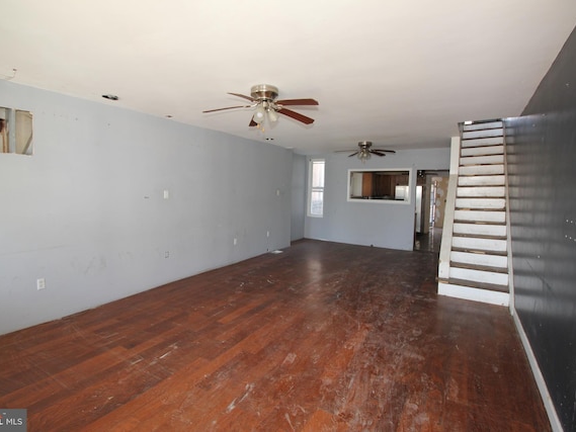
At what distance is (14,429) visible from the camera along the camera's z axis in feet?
5.61

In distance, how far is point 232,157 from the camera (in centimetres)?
532

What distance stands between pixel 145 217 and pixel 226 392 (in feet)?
8.64

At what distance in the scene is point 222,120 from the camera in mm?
4209

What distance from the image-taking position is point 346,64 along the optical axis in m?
2.30

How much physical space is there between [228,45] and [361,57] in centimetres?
93

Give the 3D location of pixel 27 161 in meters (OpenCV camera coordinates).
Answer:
(-2.46, -0.52, 2.83)

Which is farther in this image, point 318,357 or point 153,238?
point 153,238

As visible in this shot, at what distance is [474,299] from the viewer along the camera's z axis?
3.93 m

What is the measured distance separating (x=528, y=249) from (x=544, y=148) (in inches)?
37.0

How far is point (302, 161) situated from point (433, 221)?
6.20 meters

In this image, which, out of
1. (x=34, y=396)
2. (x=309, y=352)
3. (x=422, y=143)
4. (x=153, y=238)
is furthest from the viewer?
(x=422, y=143)

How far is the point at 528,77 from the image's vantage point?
2.61 metres

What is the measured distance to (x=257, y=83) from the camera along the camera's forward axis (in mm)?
2699

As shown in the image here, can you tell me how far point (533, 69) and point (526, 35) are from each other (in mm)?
684

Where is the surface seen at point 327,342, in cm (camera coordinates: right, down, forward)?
(35, 114, 277)

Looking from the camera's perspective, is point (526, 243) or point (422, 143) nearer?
point (526, 243)

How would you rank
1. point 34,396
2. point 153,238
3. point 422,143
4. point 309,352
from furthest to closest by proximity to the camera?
point 422,143
point 153,238
point 309,352
point 34,396

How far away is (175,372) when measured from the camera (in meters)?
2.25

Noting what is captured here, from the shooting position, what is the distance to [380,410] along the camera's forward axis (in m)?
1.93

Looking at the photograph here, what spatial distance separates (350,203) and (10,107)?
6.58 m

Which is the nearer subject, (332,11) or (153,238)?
(332,11)

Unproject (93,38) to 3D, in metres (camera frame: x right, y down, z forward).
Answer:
(-1.25, -1.14, 1.94)
